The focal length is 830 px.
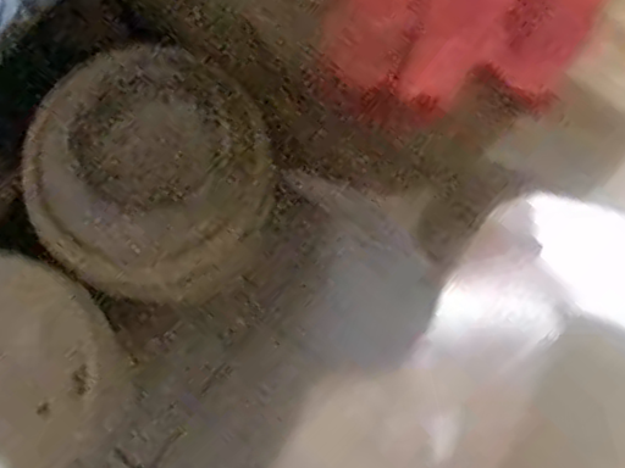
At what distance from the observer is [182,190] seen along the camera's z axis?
1024mm

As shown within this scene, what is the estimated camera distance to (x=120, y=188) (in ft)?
3.294

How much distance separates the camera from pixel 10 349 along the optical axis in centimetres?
101.4

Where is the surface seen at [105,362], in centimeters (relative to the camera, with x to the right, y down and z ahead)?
(-25.4, 15.6, 102.9)

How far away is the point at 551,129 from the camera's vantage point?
0.692 m

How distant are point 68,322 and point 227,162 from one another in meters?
0.276

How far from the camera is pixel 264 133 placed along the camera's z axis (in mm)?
1014

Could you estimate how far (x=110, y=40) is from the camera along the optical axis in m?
0.960

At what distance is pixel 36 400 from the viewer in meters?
1.016

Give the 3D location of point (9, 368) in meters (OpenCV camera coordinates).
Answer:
(-0.367, 0.161, 1.011)

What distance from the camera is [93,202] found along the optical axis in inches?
39.41

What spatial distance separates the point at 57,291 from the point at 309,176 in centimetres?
34.3

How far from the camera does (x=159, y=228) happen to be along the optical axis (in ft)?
3.364

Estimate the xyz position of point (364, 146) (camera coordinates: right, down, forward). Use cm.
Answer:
(6.4, -11.0, 103.3)
